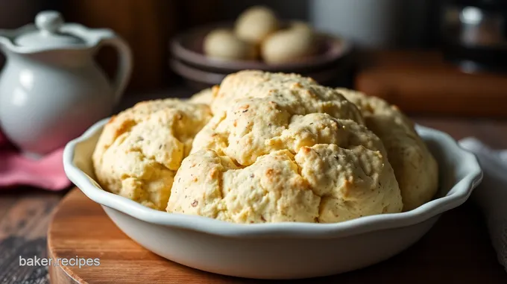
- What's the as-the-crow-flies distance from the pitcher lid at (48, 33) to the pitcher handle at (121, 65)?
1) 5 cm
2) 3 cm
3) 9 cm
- 3
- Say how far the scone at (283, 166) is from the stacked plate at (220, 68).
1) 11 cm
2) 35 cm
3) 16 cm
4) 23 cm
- 2
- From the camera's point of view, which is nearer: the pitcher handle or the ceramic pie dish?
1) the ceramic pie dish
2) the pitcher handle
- 1
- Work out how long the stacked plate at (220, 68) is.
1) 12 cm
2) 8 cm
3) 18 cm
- 3
